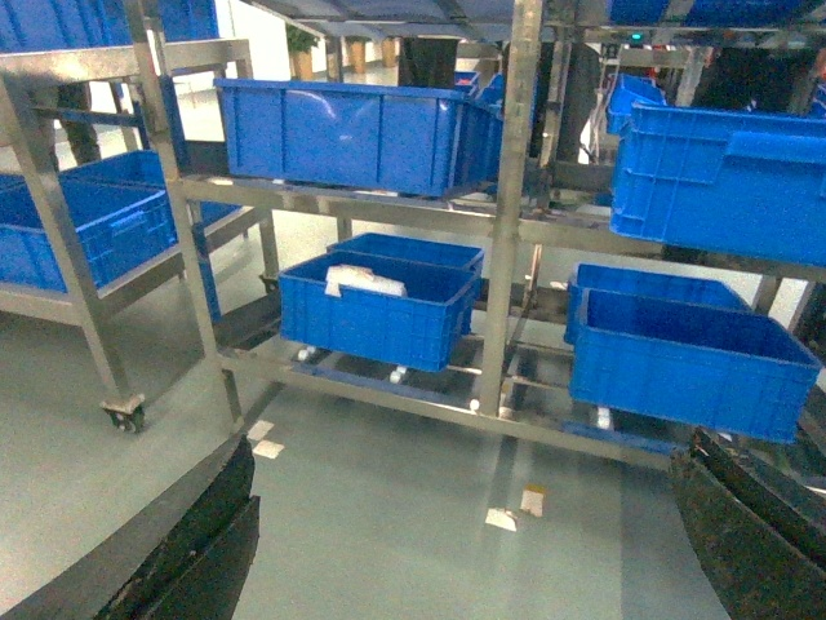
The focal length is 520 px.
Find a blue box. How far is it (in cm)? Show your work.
Position in the image: (706, 180)
Opposite edges: (716, 249), (730, 113)
Size in pixels = √((730 - 716)² + (249 - 113)²) = 137 px
Real size ≈ 16.3 cm
Depth = focal length · real size / size in pixels = 520 · 16.3 / 137 = 61.9 cm
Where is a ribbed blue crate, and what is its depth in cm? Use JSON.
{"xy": [701, 291], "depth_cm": 151.3}
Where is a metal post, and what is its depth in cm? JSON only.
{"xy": [518, 136], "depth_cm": 78.4}
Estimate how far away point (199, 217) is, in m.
1.07
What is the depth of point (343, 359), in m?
1.30
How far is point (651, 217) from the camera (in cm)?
67.7
